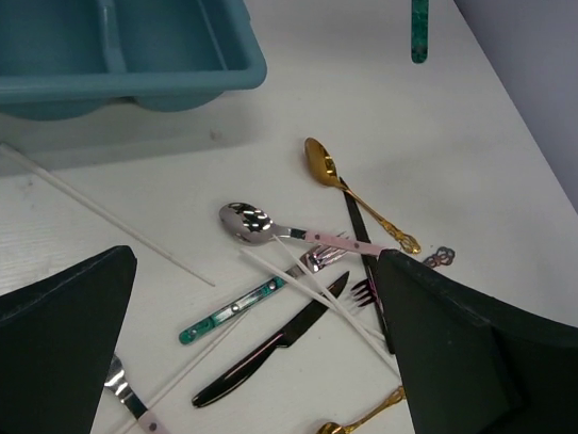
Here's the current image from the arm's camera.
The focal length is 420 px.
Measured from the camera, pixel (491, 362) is 0.077 m away.
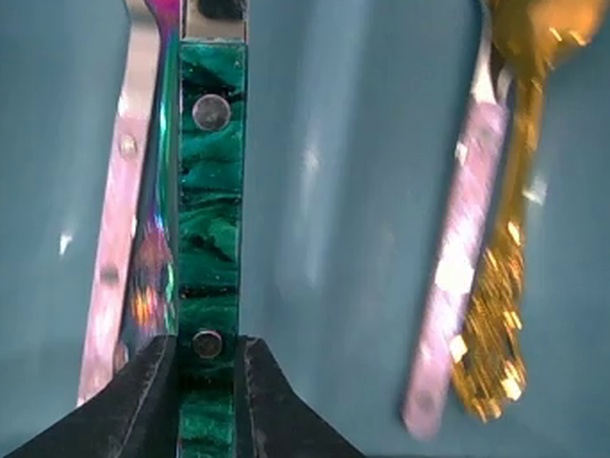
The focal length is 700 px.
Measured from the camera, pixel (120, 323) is 0.240 m away.
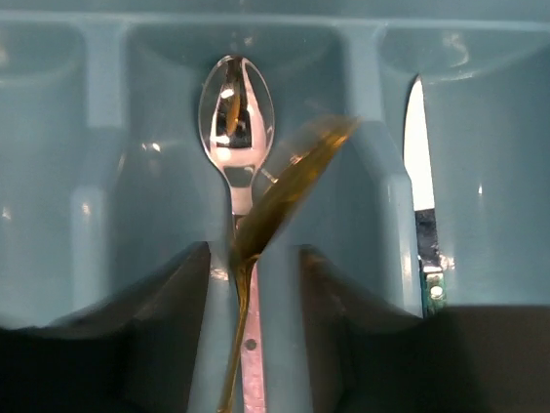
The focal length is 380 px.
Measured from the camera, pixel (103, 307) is 0.084 m away.
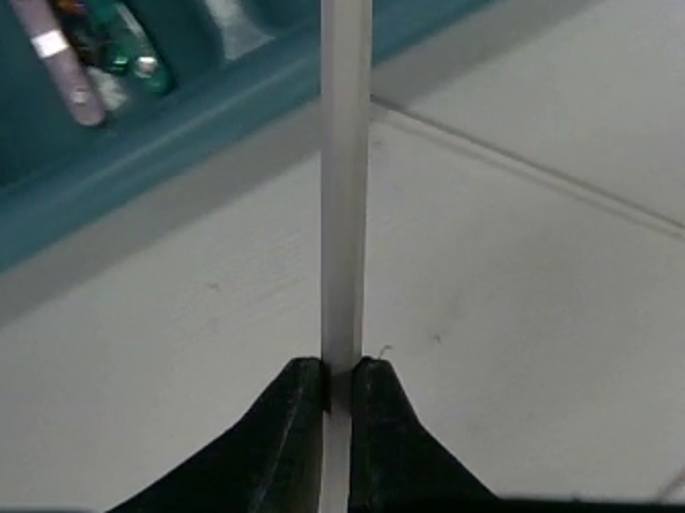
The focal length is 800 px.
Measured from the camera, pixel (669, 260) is 0.359 m away.
